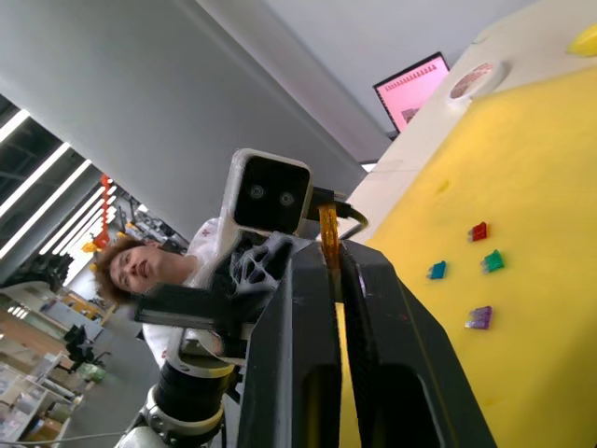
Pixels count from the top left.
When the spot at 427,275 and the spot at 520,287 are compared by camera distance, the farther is the spot at 427,275.
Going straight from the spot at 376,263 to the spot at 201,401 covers 28.7cm.
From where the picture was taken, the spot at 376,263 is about 8.0cm away.
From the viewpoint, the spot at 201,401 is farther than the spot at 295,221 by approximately 8.3cm.
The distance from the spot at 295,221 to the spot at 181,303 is 8.8cm.
